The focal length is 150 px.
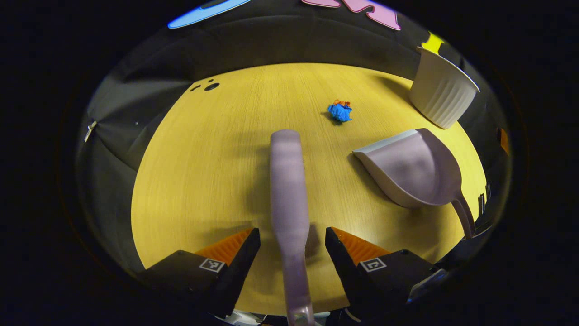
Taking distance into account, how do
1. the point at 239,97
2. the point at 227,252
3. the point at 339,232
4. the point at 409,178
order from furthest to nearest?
1. the point at 239,97
2. the point at 409,178
3. the point at 339,232
4. the point at 227,252

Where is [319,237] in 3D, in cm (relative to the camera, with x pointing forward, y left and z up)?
(14.8, -3.4, -9.5)

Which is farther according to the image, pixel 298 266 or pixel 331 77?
pixel 331 77

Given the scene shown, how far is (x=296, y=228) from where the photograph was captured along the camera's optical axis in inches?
4.32

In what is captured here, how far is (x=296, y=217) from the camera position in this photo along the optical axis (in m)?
0.11

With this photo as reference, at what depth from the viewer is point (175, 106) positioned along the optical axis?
1.002ft

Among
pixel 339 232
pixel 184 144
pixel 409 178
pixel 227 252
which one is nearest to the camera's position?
pixel 227 252

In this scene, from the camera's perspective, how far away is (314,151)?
0.20m

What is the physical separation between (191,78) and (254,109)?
41.4 cm

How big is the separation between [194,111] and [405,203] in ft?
1.51

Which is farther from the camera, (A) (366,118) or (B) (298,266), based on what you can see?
(A) (366,118)

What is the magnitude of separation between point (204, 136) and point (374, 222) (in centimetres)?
31.2

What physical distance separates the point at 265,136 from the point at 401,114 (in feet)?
1.02

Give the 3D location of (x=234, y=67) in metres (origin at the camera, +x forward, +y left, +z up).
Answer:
(0.369, 0.193, 0.394)

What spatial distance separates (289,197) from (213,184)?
12.5 cm

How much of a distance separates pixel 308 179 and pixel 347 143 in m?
0.09

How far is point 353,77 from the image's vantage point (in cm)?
32.0

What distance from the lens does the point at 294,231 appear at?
10.8cm

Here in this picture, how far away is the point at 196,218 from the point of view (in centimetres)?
16.0

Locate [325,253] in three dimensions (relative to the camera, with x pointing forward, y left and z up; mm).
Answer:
(137, -41, -116)

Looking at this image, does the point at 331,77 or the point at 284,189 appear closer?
the point at 284,189

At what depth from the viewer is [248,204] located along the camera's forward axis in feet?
0.56

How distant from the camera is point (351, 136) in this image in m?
0.21
